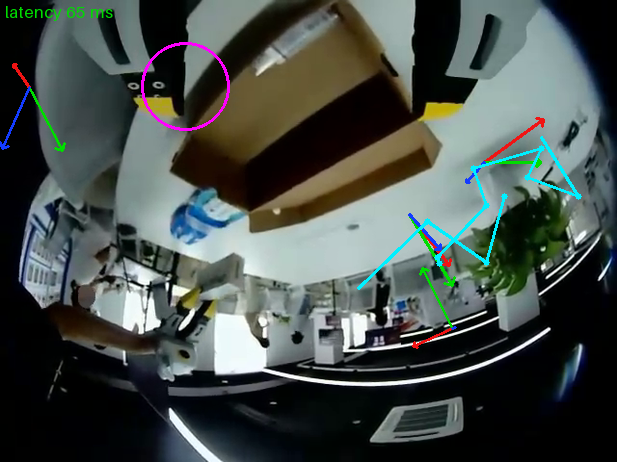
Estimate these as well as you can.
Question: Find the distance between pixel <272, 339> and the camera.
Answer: 182.9 inches, roughly.

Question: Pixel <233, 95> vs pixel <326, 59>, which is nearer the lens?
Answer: The nearer one is pixel <326, 59>.

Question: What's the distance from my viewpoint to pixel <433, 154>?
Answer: Roughly 9.6 inches from the viewpoint.

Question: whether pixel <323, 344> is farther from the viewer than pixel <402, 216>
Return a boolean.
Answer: true

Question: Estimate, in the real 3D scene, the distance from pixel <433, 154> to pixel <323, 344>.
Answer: 149.8 inches

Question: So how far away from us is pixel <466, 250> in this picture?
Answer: I'd say 84.4 inches.

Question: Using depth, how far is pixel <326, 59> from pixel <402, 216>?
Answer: That's roughly 19.3 inches.

